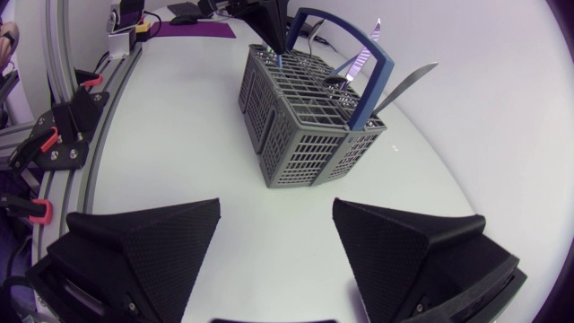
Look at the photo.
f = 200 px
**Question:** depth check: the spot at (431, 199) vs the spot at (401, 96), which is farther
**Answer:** spot at (401, 96)

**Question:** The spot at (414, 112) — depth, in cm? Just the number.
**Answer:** 64.1

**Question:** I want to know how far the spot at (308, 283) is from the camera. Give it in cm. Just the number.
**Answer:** 20.0

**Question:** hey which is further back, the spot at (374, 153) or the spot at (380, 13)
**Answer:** spot at (380, 13)

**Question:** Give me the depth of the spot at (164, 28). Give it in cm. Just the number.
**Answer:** 60.9

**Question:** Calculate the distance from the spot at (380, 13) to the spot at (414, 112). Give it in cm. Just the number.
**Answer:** 47.9

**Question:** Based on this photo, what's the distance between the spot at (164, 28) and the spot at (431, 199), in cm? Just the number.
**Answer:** 104.4

